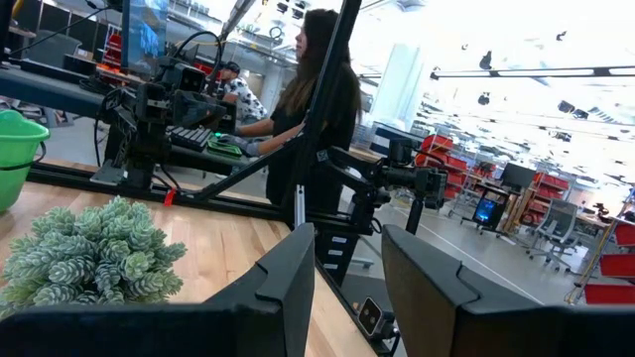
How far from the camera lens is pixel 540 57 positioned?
4.187 metres

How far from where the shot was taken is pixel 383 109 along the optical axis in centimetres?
501.3

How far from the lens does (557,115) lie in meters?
4.266

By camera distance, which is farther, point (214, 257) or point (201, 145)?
point (201, 145)

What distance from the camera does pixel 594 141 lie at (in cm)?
405.8

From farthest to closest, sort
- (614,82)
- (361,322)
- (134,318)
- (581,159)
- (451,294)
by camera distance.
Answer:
(581,159) > (614,82) > (361,322) > (451,294) > (134,318)

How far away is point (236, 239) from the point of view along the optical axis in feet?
2.159

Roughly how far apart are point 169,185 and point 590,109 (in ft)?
16.640

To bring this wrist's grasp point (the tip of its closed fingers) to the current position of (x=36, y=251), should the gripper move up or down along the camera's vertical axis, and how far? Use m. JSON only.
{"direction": "down", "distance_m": 0.038}

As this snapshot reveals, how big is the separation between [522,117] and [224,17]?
456.5 cm

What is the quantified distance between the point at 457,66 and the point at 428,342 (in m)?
5.466

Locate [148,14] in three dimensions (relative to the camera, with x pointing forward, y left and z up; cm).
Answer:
(107.0, 57.9, 56.3)

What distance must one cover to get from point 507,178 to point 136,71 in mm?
5097

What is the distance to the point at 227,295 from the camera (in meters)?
0.061

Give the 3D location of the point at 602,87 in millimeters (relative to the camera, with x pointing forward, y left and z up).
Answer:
(3897, -3463, 1150)

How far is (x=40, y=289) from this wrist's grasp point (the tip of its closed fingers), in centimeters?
27.6

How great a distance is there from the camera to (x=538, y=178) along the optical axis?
4616 mm

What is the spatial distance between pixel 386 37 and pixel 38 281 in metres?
5.444

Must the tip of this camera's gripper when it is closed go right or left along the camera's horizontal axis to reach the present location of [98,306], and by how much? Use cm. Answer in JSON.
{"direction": "left", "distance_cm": 3.5}

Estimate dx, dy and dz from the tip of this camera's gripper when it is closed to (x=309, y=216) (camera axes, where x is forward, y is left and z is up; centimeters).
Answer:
(78.6, 4.1, -7.9)

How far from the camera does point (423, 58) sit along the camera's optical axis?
482.4 centimetres

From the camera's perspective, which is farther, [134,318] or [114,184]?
[114,184]

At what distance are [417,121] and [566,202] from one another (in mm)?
2358

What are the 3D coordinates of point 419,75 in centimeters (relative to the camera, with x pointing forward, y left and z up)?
(485.6, -149.9, 160.2)

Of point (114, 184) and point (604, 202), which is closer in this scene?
point (114, 184)

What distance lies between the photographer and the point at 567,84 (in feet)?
13.445

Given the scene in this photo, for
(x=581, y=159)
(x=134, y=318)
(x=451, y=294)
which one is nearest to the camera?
(x=134, y=318)
